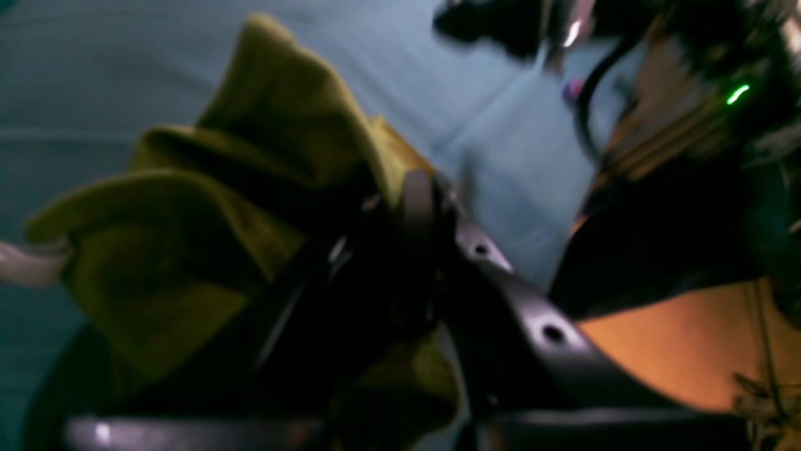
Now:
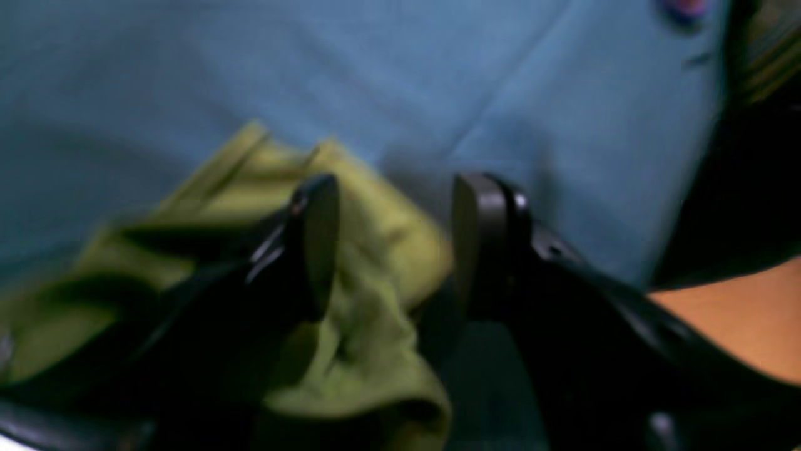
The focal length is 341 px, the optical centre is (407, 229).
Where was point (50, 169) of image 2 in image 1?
[191, 95]
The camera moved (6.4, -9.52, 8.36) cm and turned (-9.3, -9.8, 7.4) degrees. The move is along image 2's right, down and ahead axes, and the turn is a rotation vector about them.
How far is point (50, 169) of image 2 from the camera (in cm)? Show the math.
Same point in image 1: (191, 95)
Lens distortion: small
Without the rotation = (191, 95) rotated by (9.3, 9.8, -7.4) degrees = (236, 68)
Disparity in x = 236 - 50 = 186 px
Pixels from centre = 236 - 407 = -171 px
Depth = (focal length × move right - pixels from centre × move ahead) / disparity = (341 × 6.4 - (-171) × 8.36) / 186 = (2182.4 - (-1429.56)) / 186 = 3611.96 / 186 = 19.4 cm
